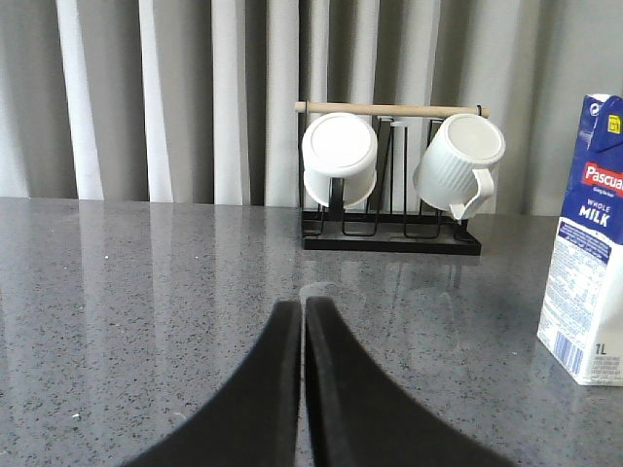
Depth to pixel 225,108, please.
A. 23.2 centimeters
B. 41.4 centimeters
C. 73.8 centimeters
C

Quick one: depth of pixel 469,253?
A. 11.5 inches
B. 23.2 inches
B

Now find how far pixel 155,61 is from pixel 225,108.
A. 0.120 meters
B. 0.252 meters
A

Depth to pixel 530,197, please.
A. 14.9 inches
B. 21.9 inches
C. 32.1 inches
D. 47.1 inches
C

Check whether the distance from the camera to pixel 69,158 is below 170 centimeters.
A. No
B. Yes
B

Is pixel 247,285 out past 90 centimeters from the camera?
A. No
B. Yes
A

